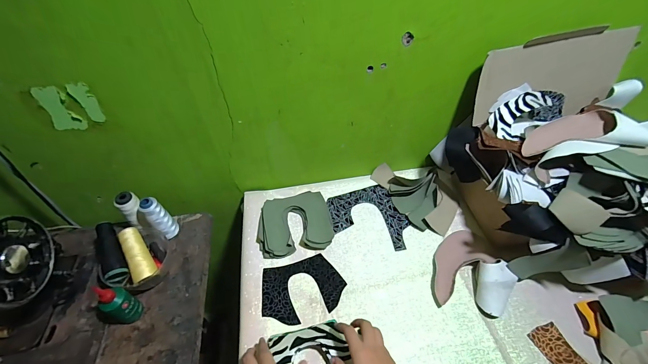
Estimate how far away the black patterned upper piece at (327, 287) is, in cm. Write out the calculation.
Edges: (262, 284), (346, 284)
Actual size ≈ 16.6 cm
Size in pixels = 346 − 262 = 84 px
Focal length ≈ 300 px
Distance from the camera = focal length × actual size / size in pixels = 300 × 16.6 / 84 = 59.3 cm
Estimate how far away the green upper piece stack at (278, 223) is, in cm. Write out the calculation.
Edges: (257, 236), (332, 220)
Actual size ≈ 16.9 cm
Size in pixels = √((332 − 257)² + (236 − 220)²) = 77 px
Distance from the camera = focal length × actual size / size in pixels = 300 × 16.9 / 77 = 65.8 cm
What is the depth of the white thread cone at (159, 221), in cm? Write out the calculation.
Edges: (141, 199), (176, 235)
Actual size ≈ 10.6 cm
Size in pixels = √((176 − 141)² + (235 − 199)²) = 50 px
Distance from the camera = focal length × actual size / size in pixels = 300 × 10.6 / 50 = 63.6 cm
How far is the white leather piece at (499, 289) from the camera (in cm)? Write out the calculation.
Edges: (496, 262), (496, 318)
Actual size ≈ 10.3 cm
Size in pixels = 318 − 262 = 56 px
Distance from the camera = focal length × actual size / size in pixels = 300 × 10.3 / 56 = 55.2 cm
